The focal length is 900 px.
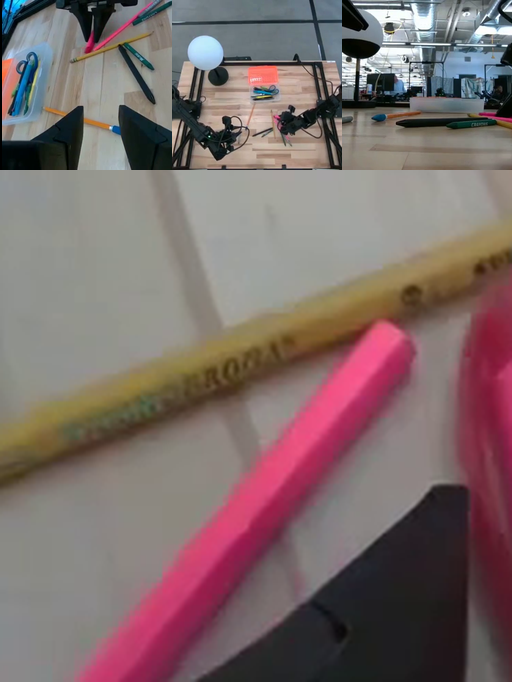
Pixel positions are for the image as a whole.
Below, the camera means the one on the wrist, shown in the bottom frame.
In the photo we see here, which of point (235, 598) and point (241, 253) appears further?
point (241, 253)

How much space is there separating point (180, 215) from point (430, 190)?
37 millimetres

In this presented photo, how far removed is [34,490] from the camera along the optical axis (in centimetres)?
12.3

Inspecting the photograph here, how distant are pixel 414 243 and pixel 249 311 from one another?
2.6cm

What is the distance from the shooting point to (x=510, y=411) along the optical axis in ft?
0.354

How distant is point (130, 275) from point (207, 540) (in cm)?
4.3

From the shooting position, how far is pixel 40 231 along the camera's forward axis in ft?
0.460

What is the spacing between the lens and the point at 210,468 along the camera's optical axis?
0.121 meters

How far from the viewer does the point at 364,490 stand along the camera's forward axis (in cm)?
11.5

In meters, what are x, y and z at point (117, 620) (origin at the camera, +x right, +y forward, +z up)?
(-0.016, 0.115, -0.023)

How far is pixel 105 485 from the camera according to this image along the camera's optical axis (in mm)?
122

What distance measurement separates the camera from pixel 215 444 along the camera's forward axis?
12.2 cm

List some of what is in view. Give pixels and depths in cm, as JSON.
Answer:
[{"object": "yellow pencil", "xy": [199, 383], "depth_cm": 12.2}, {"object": "thin pink stick", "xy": [237, 534], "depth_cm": 11.1}]

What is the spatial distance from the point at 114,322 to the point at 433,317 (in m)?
0.044

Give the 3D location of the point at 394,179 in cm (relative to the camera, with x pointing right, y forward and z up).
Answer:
(2.1, 13.5, 3.8)

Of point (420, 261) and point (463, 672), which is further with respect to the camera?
point (420, 261)

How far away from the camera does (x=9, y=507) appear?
0.403 feet

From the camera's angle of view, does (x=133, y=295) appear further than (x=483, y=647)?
Yes
